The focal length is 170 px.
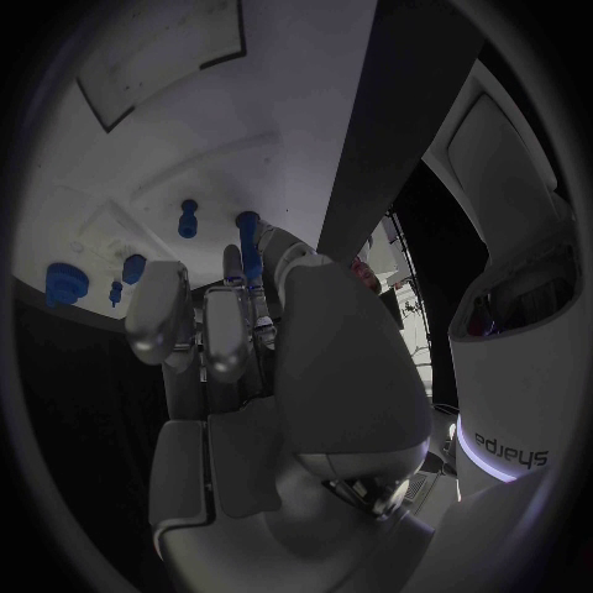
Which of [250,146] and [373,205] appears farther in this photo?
[373,205]

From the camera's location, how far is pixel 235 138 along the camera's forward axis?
0.08 m

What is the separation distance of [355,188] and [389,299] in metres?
1.72

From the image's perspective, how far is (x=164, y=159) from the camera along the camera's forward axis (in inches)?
2.78

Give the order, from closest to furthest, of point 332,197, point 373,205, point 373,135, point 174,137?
point 174,137
point 373,135
point 332,197
point 373,205

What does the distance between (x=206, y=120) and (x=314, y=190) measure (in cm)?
10.1

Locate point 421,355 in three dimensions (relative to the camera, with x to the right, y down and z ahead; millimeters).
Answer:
(2806, 1024, 2850)

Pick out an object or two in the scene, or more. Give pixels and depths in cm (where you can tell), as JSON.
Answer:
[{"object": "blue peg", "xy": [250, 241], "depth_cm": 13.1}, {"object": "board", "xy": [187, 124]}]

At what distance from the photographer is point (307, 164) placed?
113 millimetres

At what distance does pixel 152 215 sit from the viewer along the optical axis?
0.09m

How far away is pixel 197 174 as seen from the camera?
0.280 feet

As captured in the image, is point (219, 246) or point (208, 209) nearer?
point (208, 209)

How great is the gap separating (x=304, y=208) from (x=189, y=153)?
0.363 feet

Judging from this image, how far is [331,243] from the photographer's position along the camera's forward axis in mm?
244

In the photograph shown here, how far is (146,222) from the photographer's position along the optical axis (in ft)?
0.32

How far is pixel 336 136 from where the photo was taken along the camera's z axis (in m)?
0.10

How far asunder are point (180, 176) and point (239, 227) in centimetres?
6.2

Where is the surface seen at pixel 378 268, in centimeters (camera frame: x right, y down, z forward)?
(88.9, -22.2, 155.6)
